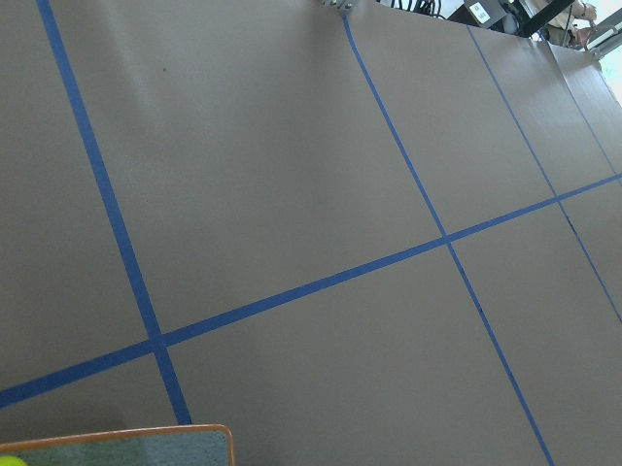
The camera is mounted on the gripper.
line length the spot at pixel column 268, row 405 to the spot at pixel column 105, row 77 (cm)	32
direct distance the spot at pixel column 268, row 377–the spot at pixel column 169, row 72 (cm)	30
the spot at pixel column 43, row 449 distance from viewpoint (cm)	23
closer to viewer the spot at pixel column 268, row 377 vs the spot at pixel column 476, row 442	spot at pixel column 268, row 377
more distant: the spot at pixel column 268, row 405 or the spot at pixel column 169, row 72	spot at pixel column 169, row 72
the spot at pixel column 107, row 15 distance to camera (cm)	42
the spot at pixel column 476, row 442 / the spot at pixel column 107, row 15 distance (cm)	58
